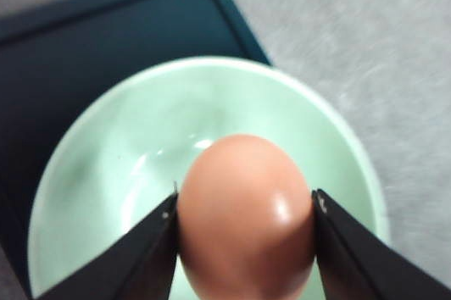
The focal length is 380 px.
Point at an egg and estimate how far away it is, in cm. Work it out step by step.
Location: (245, 213)
Edge pixels: (178, 227), (312, 223)
Apparent size = √((312 - 178)² + (227 - 223)²) = 134 px
Real size ≈ 3.8 cm
Distance from the camera = focal length × real size / apparent size = 380 × 3.8 / 134 = 10.8 cm
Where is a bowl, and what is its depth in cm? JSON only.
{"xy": [119, 160], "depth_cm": 16.9}
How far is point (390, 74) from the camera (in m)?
0.276
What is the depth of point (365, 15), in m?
0.284
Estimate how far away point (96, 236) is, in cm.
16.1
